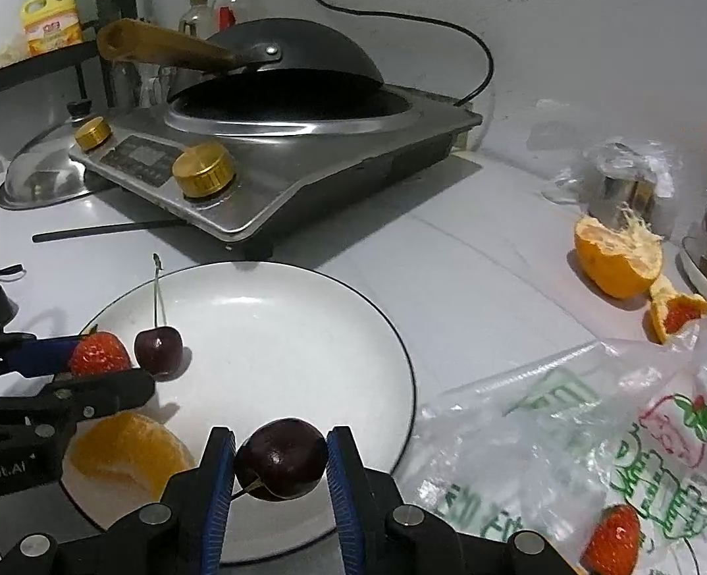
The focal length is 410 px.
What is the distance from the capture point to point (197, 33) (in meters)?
0.643

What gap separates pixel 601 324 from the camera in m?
0.294

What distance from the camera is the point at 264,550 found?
0.120 meters

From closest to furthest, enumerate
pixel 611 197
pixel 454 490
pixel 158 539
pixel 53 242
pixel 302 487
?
pixel 158 539
pixel 302 487
pixel 454 490
pixel 53 242
pixel 611 197

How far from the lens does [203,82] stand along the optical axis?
40.0cm

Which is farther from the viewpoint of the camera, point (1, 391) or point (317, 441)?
point (1, 391)

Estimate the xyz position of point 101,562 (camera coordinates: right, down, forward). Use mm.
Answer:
(-43, 49, 49)

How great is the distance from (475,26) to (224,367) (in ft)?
1.896

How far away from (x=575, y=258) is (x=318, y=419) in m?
0.319

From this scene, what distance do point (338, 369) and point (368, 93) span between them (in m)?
0.356

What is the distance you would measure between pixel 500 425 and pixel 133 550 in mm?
166

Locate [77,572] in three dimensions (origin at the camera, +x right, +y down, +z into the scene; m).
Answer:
(-0.050, 0.054, 0.049)

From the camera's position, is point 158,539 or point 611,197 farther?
point 611,197

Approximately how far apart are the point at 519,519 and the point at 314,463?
5.01 inches

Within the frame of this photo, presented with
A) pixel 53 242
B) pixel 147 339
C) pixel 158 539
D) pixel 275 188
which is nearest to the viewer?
pixel 158 539

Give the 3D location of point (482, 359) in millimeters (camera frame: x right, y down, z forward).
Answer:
(85, 44, 251)

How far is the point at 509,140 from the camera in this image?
1.842 feet

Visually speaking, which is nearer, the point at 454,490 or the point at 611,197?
the point at 454,490

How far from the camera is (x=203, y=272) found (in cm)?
24.3

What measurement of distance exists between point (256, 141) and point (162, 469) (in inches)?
10.08

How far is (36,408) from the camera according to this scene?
0.105 metres

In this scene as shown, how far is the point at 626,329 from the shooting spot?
29.3 centimetres

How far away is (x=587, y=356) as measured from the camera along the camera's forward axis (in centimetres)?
17.3
